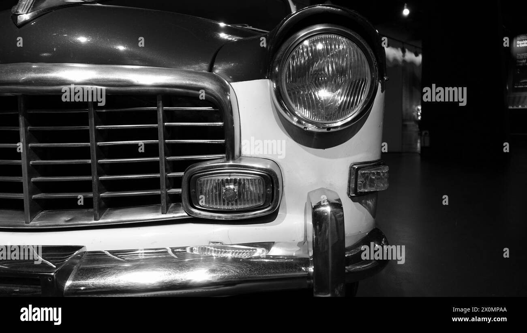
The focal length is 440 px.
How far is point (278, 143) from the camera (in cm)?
83.1
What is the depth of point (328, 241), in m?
0.71
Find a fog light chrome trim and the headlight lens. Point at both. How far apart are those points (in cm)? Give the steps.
Fog light chrome trim: at (233, 168), depth ~ 80.8 cm
Headlight lens: at (326, 79), depth ~ 78.1 cm
Gap in the image plane ~ 22.9 cm
Depth gap = 80.8 - 78.1 = 2.7 cm
Total distance = sqrt(gap in the image plane**2 + depth gap**2) = sqrt(22.9**2 + 2.7**2) = 23.1 cm
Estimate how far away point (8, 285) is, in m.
0.71
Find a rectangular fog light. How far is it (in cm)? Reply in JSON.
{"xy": [232, 192], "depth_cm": 81.4}
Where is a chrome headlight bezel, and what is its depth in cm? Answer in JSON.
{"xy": [283, 93], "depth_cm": 79.1}
